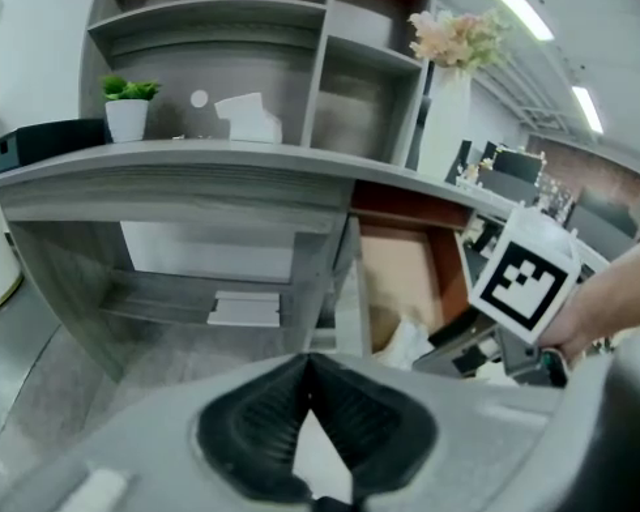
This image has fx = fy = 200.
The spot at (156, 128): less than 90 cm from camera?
yes
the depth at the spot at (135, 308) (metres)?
0.414 m
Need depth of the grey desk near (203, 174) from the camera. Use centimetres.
17.0 cm
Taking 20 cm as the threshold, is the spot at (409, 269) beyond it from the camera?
yes
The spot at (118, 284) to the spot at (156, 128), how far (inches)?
19.4 in
